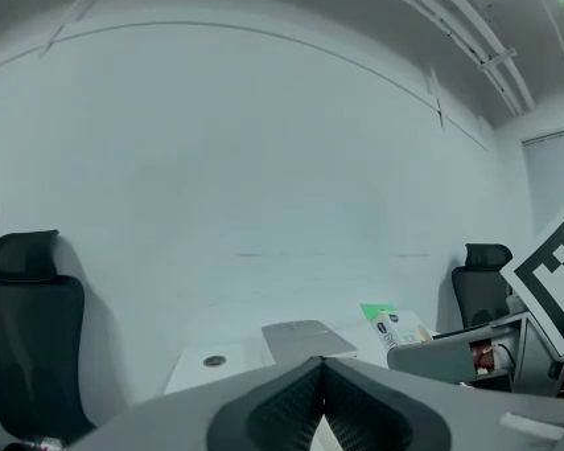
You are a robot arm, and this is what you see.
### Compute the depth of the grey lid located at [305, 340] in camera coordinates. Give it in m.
It's roughly 0.453 metres from the lens.

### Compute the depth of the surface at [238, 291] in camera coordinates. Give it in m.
It's roughly 0.670 metres from the lens.

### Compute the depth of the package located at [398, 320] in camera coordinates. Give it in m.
It's roughly 0.158 metres from the lens.

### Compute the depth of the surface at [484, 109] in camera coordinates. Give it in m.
It's roughly 1.712 metres from the lens.

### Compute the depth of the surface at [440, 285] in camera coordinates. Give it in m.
It's roughly 0.933 metres from the lens.

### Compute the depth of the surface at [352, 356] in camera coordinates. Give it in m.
It's roughly 0.365 metres from the lens.

